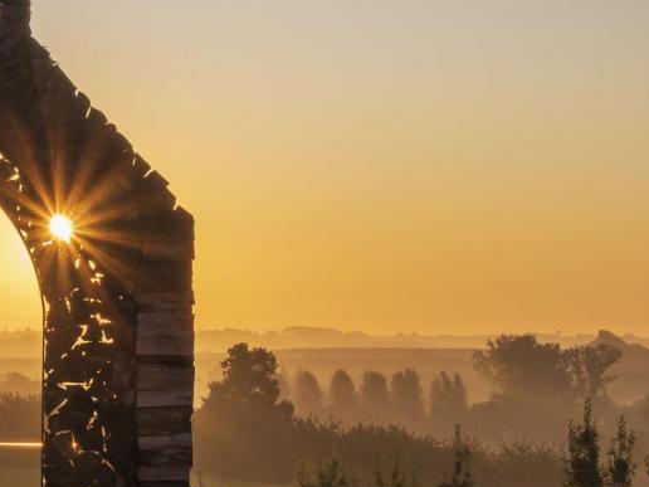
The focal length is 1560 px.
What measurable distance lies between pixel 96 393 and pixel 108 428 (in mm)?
367

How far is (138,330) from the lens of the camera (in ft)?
37.9

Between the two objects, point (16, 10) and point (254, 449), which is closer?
point (16, 10)

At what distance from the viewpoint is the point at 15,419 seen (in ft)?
123

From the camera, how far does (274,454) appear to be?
1732 inches

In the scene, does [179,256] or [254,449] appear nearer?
[179,256]

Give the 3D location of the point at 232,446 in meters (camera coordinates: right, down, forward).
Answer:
(-2.61, 5.71, 44.06)

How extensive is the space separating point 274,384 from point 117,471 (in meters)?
33.9

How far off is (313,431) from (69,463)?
3300 centimetres

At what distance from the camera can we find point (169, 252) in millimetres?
11555

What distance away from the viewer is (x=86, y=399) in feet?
40.6

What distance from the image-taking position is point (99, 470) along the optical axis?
474 inches

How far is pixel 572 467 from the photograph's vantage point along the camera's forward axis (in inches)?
900

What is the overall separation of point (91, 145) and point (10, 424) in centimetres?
2682

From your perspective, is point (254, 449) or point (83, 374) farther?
point (254, 449)

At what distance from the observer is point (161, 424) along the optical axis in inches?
455

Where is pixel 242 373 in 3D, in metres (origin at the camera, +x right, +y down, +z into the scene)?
(-2.40, 3.78, 45.57)

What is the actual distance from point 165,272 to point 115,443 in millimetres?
1464

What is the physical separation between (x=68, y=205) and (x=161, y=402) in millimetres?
1775

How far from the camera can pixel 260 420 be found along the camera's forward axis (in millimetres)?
44490

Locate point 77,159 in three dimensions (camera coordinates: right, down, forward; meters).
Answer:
(-1.91, -0.65, 11.97)
